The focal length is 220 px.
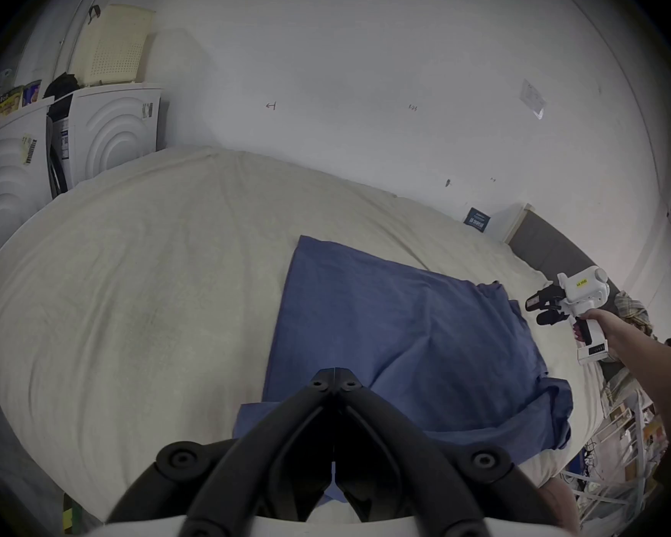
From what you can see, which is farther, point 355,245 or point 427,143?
point 427,143

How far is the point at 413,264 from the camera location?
1.516 ft

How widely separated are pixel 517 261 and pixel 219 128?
1.689 m

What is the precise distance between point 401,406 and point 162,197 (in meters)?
0.585

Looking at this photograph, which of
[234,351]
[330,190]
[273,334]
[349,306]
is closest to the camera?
[234,351]

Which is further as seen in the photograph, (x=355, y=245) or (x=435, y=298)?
(x=355, y=245)

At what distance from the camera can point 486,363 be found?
28.4cm

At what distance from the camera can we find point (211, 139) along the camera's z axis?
894 mm

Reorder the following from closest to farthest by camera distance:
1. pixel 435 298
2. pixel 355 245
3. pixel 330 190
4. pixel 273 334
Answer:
pixel 273 334
pixel 435 298
pixel 355 245
pixel 330 190

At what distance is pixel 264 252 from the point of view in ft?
1.107

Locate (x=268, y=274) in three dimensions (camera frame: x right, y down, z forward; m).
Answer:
(-0.096, 0.008, 0.304)

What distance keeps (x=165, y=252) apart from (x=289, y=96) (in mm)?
946

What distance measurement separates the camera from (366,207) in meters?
0.673

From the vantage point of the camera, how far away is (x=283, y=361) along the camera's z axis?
209 millimetres

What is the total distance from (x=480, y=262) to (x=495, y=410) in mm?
566

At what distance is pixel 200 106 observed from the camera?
30.72 inches

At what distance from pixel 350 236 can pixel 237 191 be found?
0.993 feet

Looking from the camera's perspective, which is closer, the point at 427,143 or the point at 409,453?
the point at 409,453

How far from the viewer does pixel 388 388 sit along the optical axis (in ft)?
0.706

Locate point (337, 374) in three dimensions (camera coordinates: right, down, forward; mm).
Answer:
(1, 53, 101)

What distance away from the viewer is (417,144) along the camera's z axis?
36.45 inches

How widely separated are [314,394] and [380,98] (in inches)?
44.58

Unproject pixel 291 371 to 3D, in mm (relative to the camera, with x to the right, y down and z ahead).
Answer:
(-44, 105, 202)
